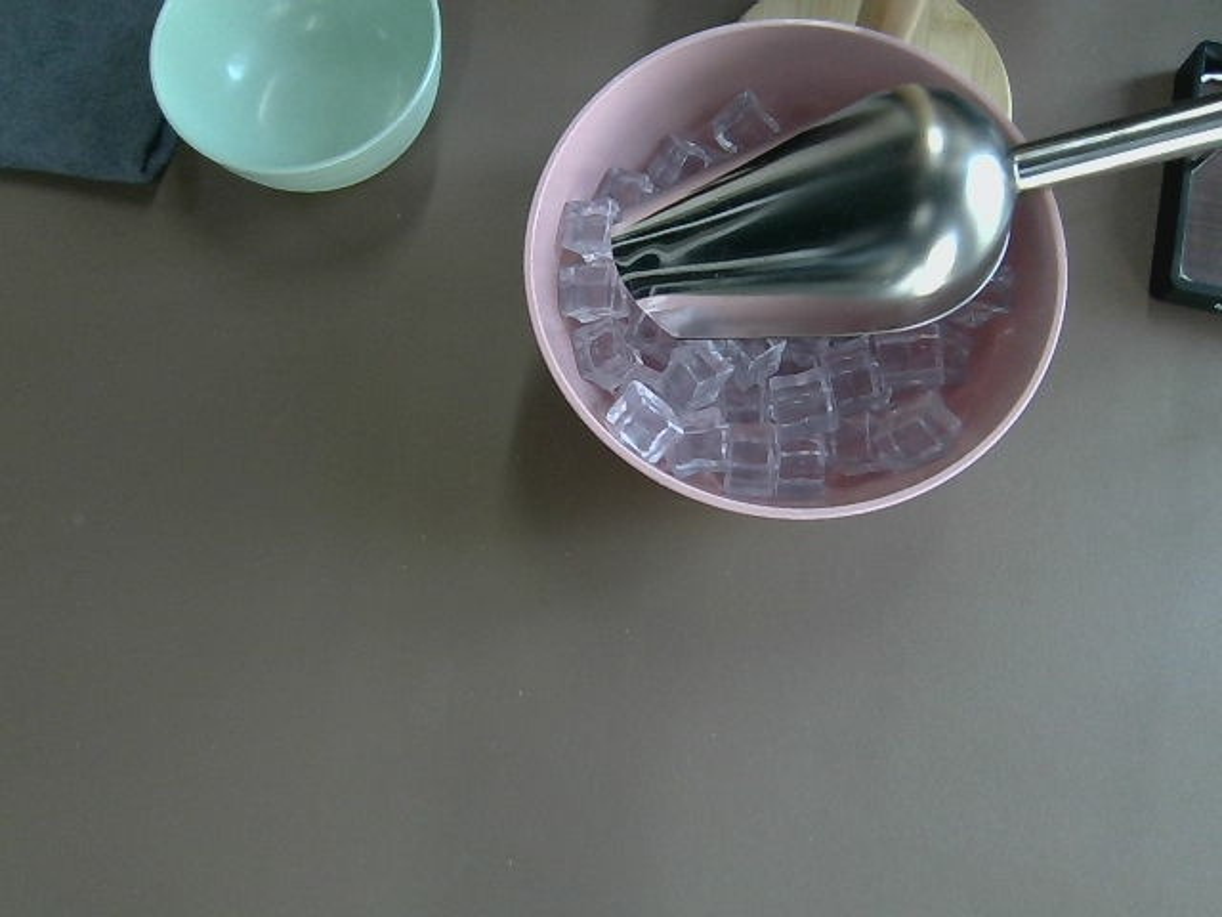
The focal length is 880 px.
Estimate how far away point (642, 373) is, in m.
0.354
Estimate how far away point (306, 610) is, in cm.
40.1
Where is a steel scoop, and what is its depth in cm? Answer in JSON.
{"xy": [867, 224], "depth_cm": 31.5}
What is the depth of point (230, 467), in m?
0.417
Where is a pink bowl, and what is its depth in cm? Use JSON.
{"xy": [808, 67], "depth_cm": 36.3}
